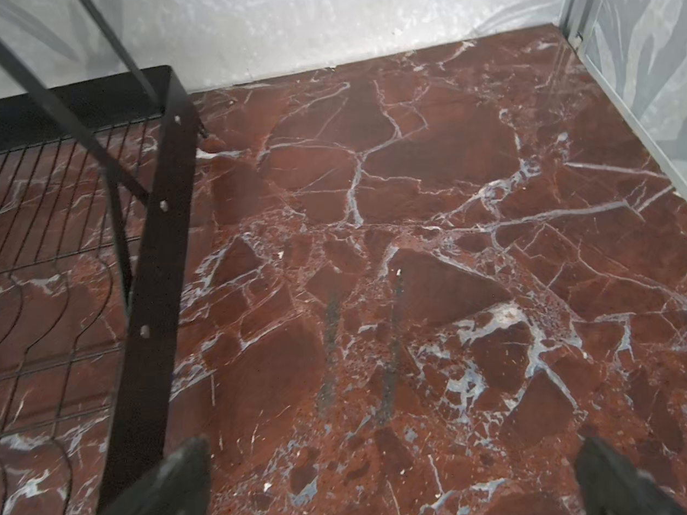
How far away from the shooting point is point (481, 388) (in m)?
0.24

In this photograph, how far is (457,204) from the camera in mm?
316

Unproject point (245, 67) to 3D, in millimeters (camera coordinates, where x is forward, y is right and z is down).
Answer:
(480, -121, -226)

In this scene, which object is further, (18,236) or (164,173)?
(18,236)

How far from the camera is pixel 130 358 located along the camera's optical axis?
9.07 inches

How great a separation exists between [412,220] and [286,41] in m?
0.29

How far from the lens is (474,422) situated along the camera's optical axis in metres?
0.23

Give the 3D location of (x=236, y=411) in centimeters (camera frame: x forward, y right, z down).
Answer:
(27.0, -7.1, 9.8)

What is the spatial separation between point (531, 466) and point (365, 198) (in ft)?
0.75

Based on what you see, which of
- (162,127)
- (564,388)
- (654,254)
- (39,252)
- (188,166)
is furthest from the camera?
(39,252)

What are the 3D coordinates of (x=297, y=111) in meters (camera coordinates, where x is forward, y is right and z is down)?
(0.414, -0.049, -0.152)

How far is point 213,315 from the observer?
310mm

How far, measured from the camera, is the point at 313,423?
0.835ft

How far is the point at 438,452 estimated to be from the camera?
0.23m

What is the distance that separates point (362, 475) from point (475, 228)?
7.55 inches

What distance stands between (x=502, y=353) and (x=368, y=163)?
0.20m

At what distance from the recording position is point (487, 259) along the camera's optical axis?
28.6 cm

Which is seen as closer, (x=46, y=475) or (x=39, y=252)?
(x=46, y=475)

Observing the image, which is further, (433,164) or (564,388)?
(433,164)

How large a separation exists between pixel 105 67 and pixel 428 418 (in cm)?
51.4

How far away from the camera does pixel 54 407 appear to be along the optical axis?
0.985 feet

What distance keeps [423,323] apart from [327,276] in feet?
0.28

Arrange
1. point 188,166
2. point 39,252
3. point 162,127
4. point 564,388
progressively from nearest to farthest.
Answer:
point 564,388 < point 162,127 < point 188,166 < point 39,252
